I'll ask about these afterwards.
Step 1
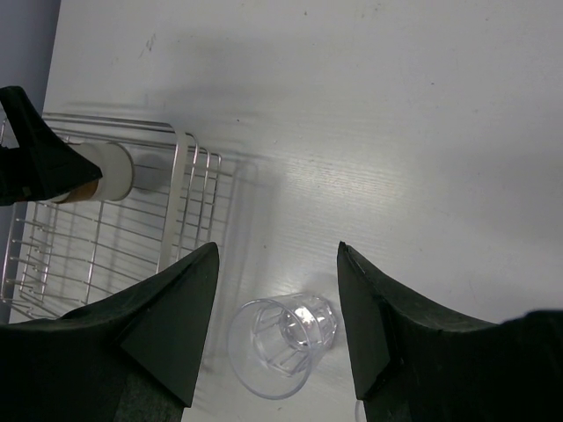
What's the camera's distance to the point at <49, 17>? 62.9cm
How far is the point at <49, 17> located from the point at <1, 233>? 40.6cm
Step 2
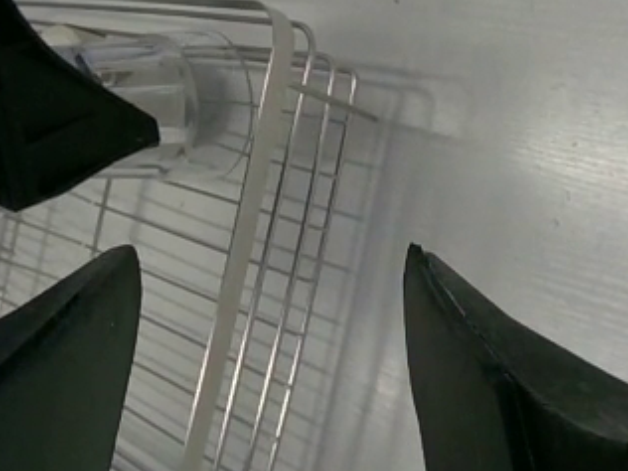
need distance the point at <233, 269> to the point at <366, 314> 10.4cm
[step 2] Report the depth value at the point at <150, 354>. 54.5cm
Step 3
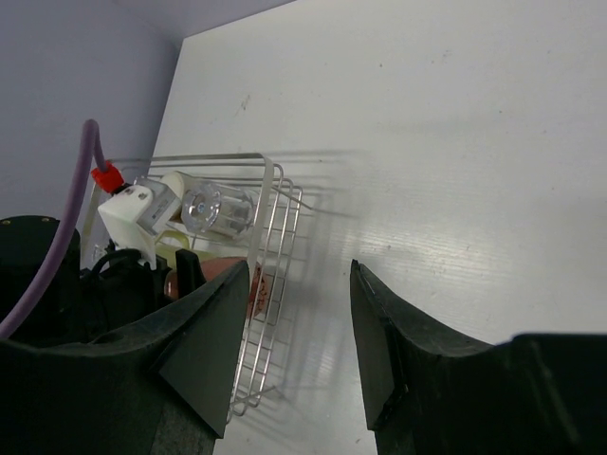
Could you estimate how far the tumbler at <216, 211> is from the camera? 43.0cm
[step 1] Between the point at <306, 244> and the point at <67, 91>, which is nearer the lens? the point at <306, 244>
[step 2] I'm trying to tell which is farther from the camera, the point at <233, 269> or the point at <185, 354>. the point at <185, 354>
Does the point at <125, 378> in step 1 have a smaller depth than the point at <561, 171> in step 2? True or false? true
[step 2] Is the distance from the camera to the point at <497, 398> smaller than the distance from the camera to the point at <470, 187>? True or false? true
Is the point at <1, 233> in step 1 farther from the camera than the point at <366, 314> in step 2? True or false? true
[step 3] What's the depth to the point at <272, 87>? 58.9cm
